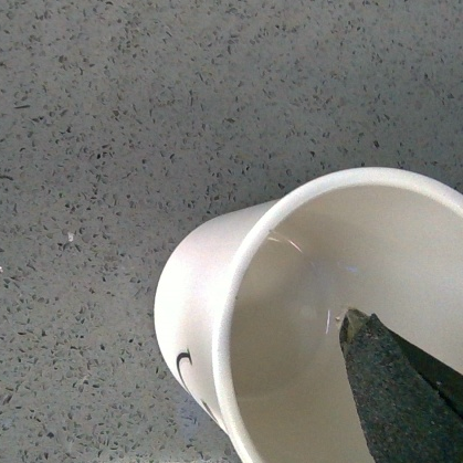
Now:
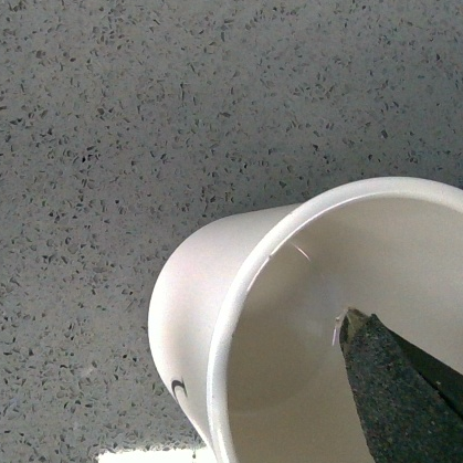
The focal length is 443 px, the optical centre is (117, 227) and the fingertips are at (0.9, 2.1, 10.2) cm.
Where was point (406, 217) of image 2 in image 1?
[393, 209]
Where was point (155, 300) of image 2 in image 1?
[161, 288]
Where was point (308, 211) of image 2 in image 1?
[300, 196]
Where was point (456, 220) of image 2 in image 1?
[440, 213]
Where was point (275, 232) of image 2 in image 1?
[270, 214]
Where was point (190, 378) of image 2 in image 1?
[196, 355]
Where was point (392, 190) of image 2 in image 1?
[378, 178]
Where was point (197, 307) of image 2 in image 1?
[201, 288]
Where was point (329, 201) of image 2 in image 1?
[320, 187]
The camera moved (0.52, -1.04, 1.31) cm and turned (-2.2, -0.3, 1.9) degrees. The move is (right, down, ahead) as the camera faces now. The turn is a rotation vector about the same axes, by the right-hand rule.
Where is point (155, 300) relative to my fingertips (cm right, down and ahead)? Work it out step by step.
Match in image 1: (161, 288)
Lens distortion: small
With the camera's turn undone = (161, 288) rotated by (2.2, 0.3, -1.9) degrees = (165, 269)
Shift in y = 269 - 300 = -31 px
Pixels from centre = 269 - 227 = 42 px
Depth = (focal length · move down - pixels from centre · move ahead) / shift = (443 · (-1.04) - 42 · 1.31) / (-31) = (-460.72 - 55.02) / (-31) = -515.74 / (-31) = 16.6 cm
Right of the camera = (x - centre x) · depth / focal length = (155 - 117) · 16.6 / 443 = 1.4 cm
Down from the camera = (y - centre y) · depth / focal length = (300 - 227) · 16.6 / 443 = 2.7 cm
From the fingertips = (right, down, depth) - fingertips = (1.4, 2.7, 16.6) - (0.9, 2.1, 10.2) = (0.5, 0.6, 6.4) cm
Between the fingers? no
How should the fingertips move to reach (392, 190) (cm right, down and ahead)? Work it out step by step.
Match in image 1: (378, 178)
Lens distortion: small
With the camera's turn undone = (378, 178) rotated by (2.2, 0.3, -1.9) degrees = (380, 152)
Shift in y = 152 - 190 = -38 px
Pixels from centre = 152 - 227 = -75 px
Depth = (focal length · move down - pixels from centre · move ahead) / shift = (443 · (-1.04) - (-75) · 1.31) / (-38) = (-460.72 - (-98.25)) / (-38) = -362.47 / (-38) = 9.5 cm
Right of the camera = (x - centre x) · depth / focal length = (392 - 117) · 9.5 / 443 = 5.9 cm
Down from the camera = (y - centre y) · depth / focal length = (190 - 227) · 9.5 / 443 = -0.8 cm
From the fingertips = (right, down, depth) - fingertips = (5.9, -0.8, 9.5) - (0.9, 2.1, 10.2) = (5.0, -2.9, -0.7) cm
Between the fingers? no
